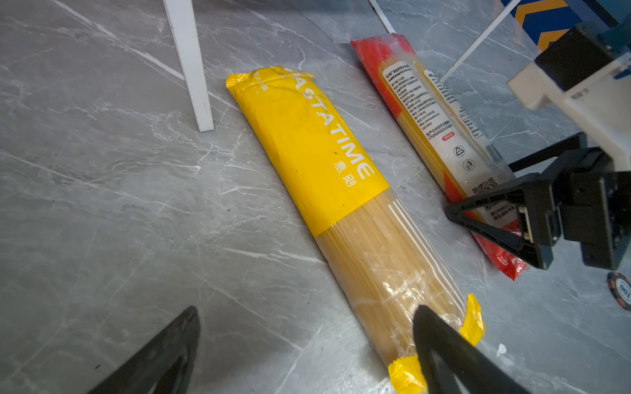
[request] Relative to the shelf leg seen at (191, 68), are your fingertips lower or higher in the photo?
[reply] lower
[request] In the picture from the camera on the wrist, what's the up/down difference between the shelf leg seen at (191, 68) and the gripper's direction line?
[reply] 9.1 centimeters up
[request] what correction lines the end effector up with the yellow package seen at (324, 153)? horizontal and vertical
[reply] 1.2 centimeters right, then 3.3 centimeters up
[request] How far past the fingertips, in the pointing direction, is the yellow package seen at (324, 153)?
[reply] 11.4 centimeters
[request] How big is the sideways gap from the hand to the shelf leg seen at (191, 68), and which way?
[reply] 7.4 centimeters left
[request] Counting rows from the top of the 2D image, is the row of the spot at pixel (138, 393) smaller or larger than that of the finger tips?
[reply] larger
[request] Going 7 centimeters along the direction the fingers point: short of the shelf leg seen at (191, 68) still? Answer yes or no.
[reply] yes
